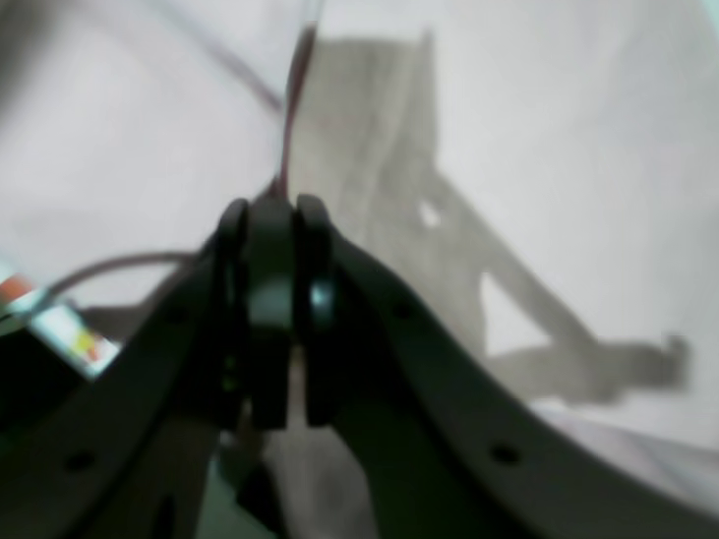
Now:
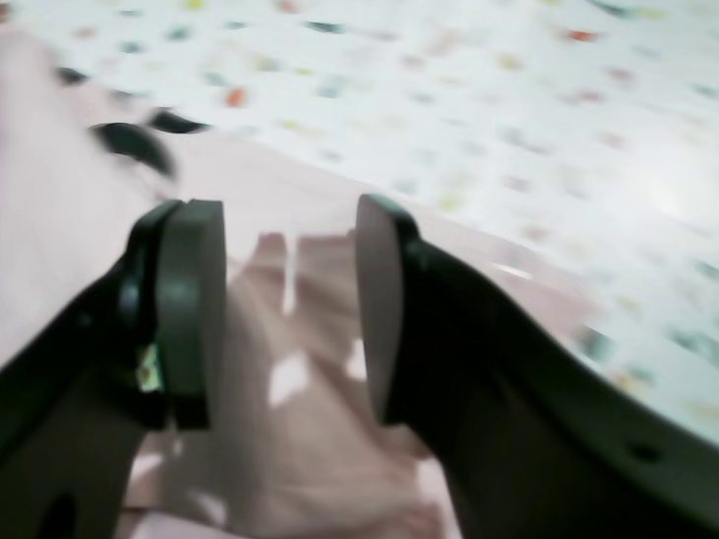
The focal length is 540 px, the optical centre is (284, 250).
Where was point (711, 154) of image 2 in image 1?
out of view
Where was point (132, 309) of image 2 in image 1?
on the gripper
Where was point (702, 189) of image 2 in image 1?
out of view
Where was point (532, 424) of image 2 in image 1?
on the gripper
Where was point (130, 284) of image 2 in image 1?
on the gripper
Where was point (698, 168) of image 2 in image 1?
out of view
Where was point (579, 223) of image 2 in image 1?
out of view
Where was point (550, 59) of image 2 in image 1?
out of view
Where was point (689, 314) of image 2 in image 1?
out of view
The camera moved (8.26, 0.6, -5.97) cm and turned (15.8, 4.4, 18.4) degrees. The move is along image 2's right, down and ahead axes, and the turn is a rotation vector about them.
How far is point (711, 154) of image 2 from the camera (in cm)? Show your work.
Same point in image 1: out of view, so can't triangulate
Estimated depth ~ 29.0 cm
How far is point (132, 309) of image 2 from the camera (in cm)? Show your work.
Same point in image 1: it moves with the camera, so can't triangulate
Estimated depth ~ 8.5 cm
